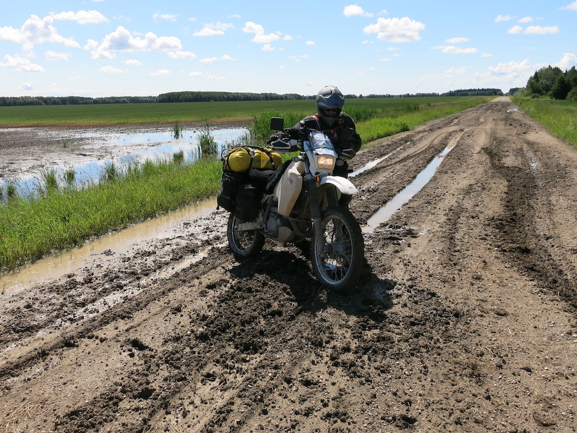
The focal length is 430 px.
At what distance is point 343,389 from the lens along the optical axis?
2.86 m

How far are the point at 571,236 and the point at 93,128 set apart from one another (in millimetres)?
35464

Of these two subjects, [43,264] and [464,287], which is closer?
[464,287]

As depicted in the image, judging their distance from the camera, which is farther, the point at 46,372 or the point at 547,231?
the point at 547,231

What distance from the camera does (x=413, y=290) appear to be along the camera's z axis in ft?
13.9

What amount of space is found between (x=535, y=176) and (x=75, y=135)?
2781 cm

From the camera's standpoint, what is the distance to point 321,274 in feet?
14.2

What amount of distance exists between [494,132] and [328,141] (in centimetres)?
1707

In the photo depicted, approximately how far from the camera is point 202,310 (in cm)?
402

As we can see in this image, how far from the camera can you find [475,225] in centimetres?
619

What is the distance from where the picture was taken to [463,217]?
659cm

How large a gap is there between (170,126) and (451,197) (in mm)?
30762

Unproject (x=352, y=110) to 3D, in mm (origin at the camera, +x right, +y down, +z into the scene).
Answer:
(4210, -7012, 28301)

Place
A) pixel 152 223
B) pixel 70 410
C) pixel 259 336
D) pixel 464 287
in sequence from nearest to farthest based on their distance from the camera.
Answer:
pixel 70 410 < pixel 259 336 < pixel 464 287 < pixel 152 223

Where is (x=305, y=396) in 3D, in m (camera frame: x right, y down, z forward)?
(0.11, 1.14, 2.81)

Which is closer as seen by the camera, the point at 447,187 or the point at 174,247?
the point at 174,247

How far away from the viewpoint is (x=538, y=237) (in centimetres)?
554

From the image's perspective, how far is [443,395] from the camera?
275 cm

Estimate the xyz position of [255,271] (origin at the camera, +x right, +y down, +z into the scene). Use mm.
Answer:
(-367, 613, 4907)

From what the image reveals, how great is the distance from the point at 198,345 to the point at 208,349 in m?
0.11

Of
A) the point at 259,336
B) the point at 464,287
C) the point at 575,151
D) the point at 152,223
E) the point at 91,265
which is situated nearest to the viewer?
the point at 259,336

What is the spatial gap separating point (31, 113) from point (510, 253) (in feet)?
240

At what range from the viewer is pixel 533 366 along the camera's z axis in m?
3.00
